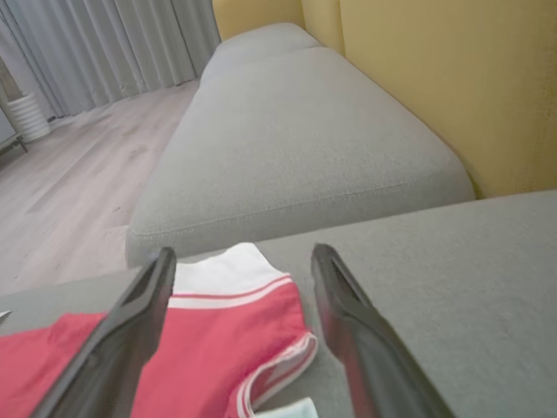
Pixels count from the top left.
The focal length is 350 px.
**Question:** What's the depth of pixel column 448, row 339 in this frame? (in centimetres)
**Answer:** That's 24.4 centimetres.

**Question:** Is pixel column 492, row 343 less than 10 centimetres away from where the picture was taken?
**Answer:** no

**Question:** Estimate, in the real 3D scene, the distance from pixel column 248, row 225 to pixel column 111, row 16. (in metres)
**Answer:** Straight line: 3.505 metres.

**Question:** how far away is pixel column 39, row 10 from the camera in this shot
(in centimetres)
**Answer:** The camera is 303.2 centimetres from pixel column 39, row 10.

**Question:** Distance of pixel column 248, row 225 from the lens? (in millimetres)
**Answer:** The camera is 527 millimetres from pixel column 248, row 225.

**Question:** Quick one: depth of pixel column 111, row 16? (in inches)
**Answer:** Approximately 123.0 inches.

